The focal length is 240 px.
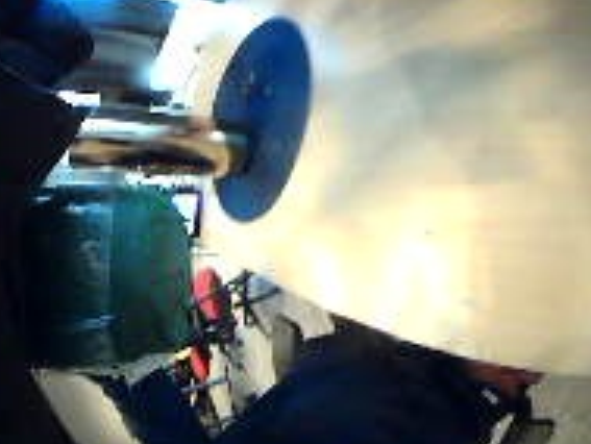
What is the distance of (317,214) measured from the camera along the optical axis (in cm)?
22.8

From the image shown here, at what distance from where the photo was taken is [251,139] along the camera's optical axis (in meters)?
0.313

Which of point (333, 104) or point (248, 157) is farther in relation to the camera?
point (248, 157)

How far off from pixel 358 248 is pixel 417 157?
0.086 m

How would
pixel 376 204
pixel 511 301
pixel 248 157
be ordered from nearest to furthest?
pixel 511 301, pixel 376 204, pixel 248 157

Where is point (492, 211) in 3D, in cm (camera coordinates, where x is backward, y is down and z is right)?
(-11.0, -0.2, 10.8)

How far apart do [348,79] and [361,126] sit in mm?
43

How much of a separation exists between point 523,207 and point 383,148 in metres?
0.099

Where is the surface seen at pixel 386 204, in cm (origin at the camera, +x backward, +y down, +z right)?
(-16.7, -1.1, 6.5)

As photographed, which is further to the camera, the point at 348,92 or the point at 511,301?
the point at 348,92

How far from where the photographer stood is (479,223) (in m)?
0.117

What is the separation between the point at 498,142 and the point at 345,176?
117 mm

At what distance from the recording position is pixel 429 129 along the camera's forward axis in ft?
0.427

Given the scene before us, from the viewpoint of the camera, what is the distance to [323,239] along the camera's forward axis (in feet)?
0.740

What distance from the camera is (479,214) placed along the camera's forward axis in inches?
4.56

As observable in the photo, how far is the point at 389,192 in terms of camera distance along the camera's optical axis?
16.3cm

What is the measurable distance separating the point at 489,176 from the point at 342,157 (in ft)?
0.372

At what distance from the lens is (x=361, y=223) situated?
0.618ft

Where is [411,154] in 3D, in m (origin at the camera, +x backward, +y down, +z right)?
(-0.144, -0.042, 0.076)

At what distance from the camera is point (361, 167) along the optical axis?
17.9 cm

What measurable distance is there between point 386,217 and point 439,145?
0.063m

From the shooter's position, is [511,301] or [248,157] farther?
[248,157]

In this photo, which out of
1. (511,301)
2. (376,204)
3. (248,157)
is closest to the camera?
(511,301)
